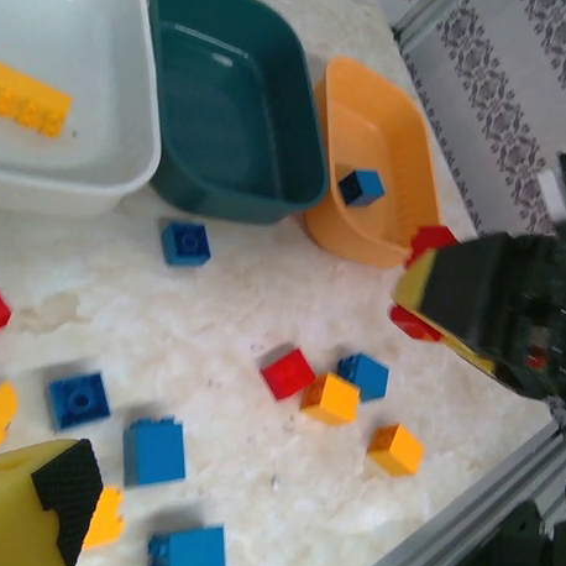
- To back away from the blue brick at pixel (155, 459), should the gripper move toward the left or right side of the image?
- Right.
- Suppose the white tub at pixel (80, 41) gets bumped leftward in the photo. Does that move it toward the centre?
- No.
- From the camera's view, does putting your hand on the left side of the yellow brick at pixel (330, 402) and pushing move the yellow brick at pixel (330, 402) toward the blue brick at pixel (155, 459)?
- No.
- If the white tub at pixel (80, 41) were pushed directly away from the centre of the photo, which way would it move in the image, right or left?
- Left.
